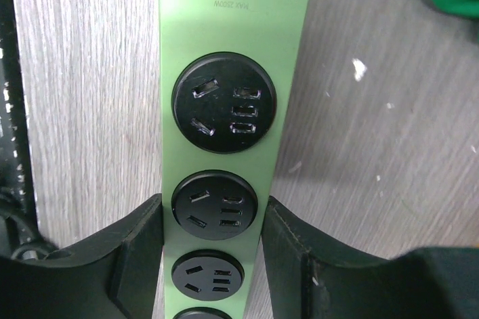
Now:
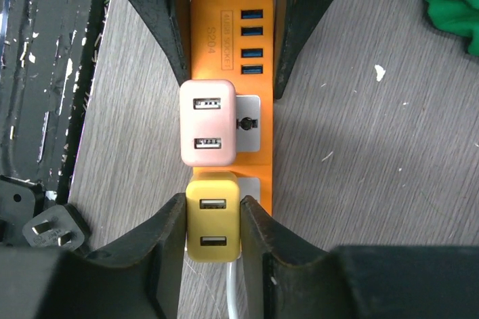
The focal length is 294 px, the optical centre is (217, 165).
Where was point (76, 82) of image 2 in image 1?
[8, 101]
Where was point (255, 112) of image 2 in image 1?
moved
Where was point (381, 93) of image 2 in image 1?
[360, 95]
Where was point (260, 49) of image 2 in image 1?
moved
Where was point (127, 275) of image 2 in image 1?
on the gripper
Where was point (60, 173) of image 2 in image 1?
[22, 192]
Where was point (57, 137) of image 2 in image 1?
[8, 158]
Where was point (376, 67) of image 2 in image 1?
[354, 62]
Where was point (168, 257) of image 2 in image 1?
on the gripper
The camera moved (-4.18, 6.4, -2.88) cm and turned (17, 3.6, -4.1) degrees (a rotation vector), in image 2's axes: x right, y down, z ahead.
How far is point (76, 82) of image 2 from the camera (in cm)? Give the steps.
Same point in image 1: (8, 101)
Lens distortion: small
With the camera's turn undone = (8, 101) rotated by (-17, -3.6, 4.1) degrees = (-13, 173)
Parallax in y = 173 - 82 = 91 px
Pixels from centre = 173 - 165 = 8 px
Depth = (focal length * move down - pixels from centre * move ahead) / parallax = (294 * 6.4 - 8 * (-2.88)) / 91 = (1881.6 - (-23.04)) / 91 = 1904.64 / 91 = 20.9 cm
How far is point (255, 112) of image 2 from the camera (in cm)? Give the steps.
Same point in image 1: it moved, so can't triangulate
Estimated depth: about 17.3 cm
